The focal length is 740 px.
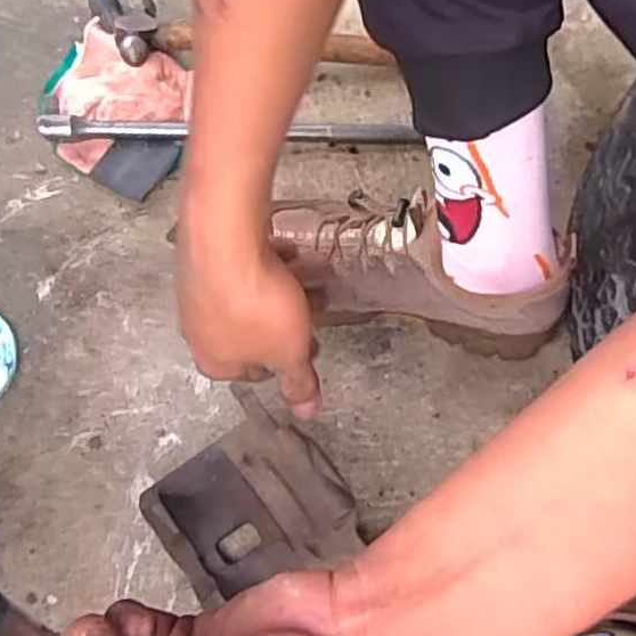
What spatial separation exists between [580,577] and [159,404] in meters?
0.407

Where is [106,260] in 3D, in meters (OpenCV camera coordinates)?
(-0.184, -0.049, 0.634)

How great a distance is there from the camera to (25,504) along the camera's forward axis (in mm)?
539

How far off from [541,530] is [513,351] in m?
0.394

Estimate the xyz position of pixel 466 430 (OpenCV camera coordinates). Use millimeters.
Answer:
(119, 92, 602)

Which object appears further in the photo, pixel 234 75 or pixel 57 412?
pixel 57 412

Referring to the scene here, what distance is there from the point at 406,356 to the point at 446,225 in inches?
5.35

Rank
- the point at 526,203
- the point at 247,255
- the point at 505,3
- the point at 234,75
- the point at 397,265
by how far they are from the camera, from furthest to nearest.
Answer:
the point at 397,265
the point at 526,203
the point at 505,3
the point at 247,255
the point at 234,75

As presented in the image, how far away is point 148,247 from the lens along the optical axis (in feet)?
2.107

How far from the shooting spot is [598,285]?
55.3 centimetres

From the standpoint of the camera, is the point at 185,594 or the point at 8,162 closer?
the point at 185,594

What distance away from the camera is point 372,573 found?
0.819 ft

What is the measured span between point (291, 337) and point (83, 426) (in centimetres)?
25.8

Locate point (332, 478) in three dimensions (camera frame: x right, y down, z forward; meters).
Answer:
(0.009, 0.107, 0.489)

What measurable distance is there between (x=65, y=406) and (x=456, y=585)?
416 millimetres

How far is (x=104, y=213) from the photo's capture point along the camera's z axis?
2.143 ft

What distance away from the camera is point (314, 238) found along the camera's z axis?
1.921ft

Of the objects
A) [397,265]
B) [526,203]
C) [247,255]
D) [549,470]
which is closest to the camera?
[549,470]

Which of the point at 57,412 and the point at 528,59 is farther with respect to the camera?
the point at 57,412

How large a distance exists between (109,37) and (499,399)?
1.597 feet

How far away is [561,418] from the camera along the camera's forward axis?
10.14 inches

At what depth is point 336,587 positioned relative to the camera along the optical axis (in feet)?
0.819

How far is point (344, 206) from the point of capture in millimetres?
617
